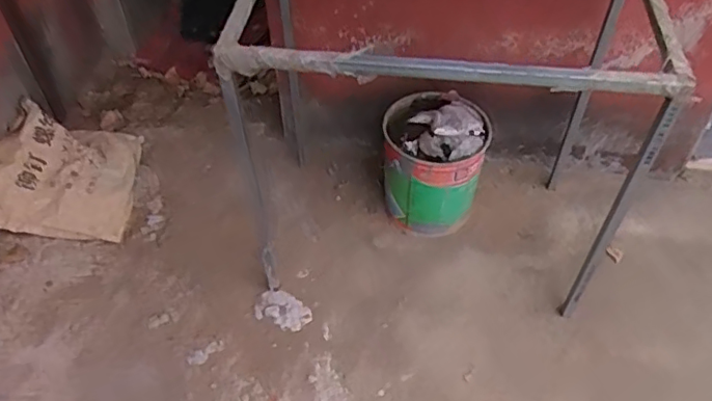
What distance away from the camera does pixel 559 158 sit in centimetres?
198.6

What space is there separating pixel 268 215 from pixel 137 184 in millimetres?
466

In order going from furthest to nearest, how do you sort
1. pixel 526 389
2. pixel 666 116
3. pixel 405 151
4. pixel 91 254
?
pixel 91 254, pixel 405 151, pixel 526 389, pixel 666 116

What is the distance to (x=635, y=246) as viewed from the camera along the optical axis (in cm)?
175.2

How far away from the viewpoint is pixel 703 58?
1724 millimetres

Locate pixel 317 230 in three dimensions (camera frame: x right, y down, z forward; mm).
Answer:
(-121, 92, 1856)

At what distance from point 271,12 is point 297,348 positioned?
1.05 metres

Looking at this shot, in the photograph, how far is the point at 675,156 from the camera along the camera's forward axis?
193.8 cm

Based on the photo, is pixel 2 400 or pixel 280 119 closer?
pixel 2 400

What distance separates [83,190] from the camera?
1954mm

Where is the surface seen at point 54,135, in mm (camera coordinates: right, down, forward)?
(-1013, -218, 2010)

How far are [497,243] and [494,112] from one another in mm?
460

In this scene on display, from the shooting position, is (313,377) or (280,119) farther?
(280,119)

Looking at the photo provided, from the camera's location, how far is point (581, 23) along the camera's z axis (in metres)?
1.65

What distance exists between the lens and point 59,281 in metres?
1.79

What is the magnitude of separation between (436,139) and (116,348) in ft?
3.47

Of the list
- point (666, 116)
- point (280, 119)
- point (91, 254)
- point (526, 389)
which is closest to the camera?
point (666, 116)

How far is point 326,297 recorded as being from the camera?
1723mm

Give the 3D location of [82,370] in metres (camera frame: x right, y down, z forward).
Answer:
(-0.734, 0.455, 1.605)

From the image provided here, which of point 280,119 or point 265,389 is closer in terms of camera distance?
point 265,389

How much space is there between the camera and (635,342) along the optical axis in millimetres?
1553

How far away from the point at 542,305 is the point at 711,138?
2.818 ft

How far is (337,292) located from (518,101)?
0.89 m
